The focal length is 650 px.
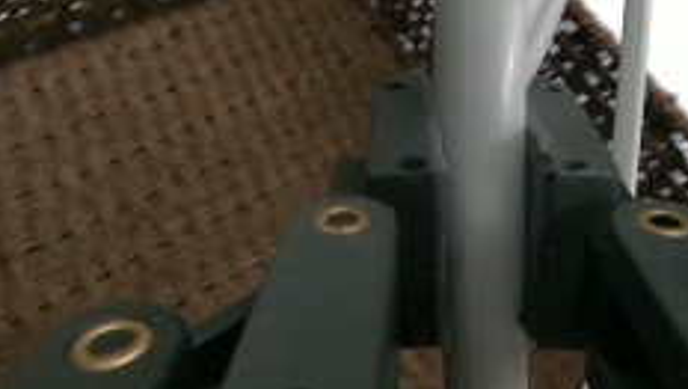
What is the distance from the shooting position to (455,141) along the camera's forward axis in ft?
0.307

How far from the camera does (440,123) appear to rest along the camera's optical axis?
3.79 inches

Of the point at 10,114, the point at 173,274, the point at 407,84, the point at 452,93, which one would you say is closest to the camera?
the point at 452,93

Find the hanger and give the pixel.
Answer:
(484, 54)

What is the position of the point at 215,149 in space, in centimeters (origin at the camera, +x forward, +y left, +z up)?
(31.6, 6.0, 2.1)

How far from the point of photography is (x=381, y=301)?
66 mm

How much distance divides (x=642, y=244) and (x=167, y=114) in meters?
0.281

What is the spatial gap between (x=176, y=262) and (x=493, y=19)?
224 mm

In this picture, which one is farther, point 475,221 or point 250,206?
point 250,206

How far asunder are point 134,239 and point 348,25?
6.58 inches

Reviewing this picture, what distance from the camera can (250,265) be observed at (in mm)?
290

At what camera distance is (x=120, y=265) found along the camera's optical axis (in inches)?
11.12

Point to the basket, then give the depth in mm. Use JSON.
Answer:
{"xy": [99, 111], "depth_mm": 318}

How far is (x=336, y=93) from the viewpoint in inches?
13.53

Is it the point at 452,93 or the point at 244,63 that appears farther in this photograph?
the point at 244,63

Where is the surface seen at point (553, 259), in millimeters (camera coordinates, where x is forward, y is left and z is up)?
(86, -29, -9)

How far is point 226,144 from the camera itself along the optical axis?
0.319 metres

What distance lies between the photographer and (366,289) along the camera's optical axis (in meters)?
0.068

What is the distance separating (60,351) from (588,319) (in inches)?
2.50
